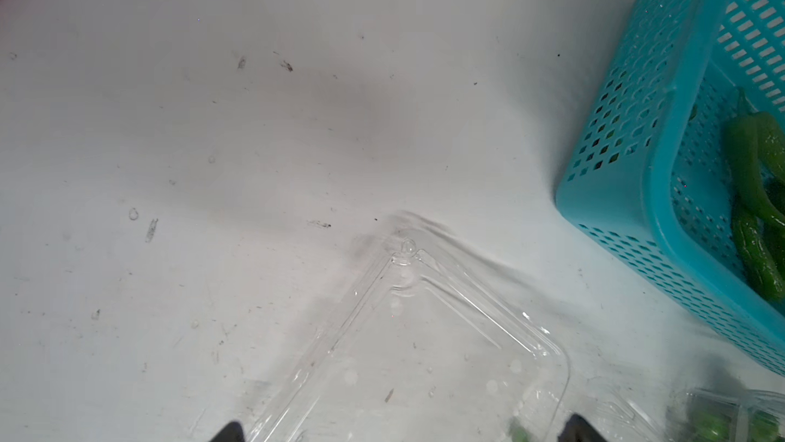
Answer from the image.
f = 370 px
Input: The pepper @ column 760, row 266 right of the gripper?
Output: yes
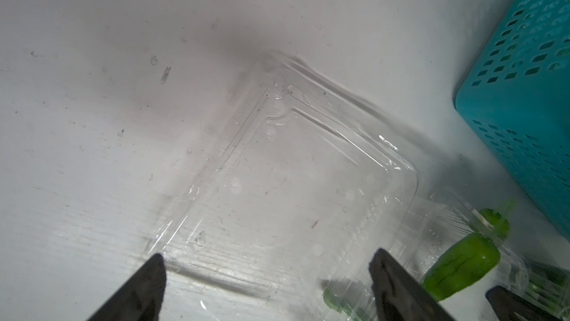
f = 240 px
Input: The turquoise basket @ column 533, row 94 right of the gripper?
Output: yes
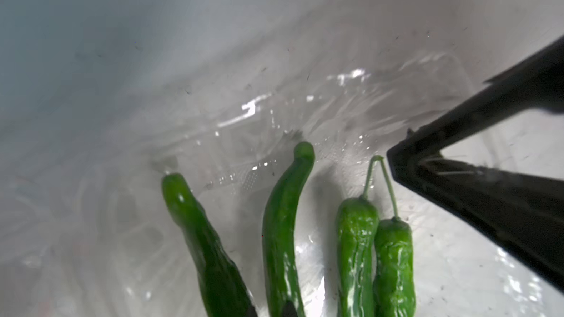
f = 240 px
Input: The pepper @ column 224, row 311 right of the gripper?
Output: no
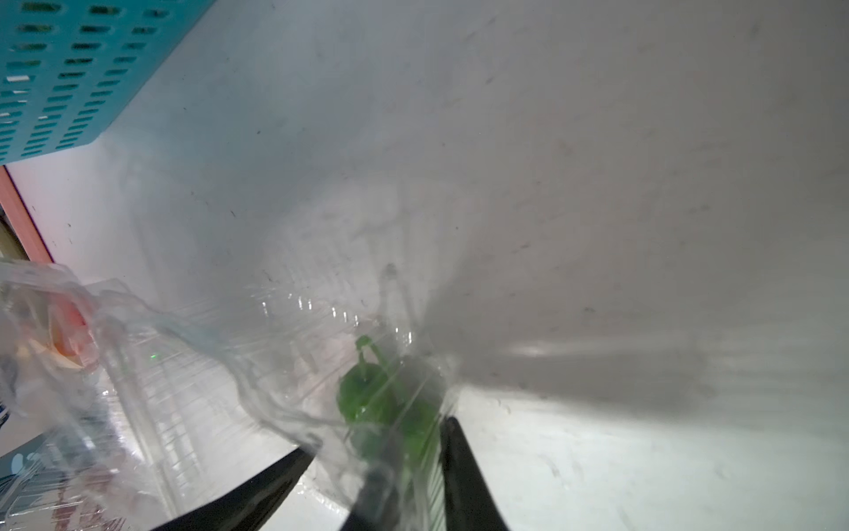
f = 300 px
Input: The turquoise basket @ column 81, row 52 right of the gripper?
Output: no
